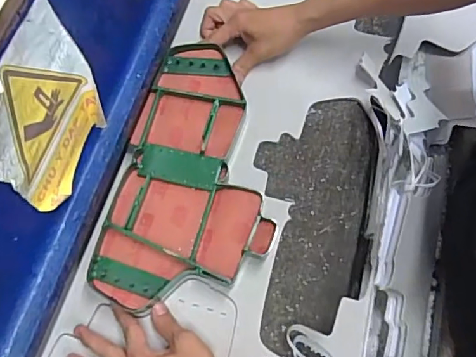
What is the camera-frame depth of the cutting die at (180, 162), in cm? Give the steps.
Edges: (221, 48), (136, 314)
True size parallel to the image plane ≈ 33.0 cm
Apparent size = sqrt((221 - 136)^2 + (314 - 48)^2) = 279 px
Focal length ≈ 480 px
Distance = focal length * true size / apparent size = 480 * 33.0 / 279 = 56.8 cm
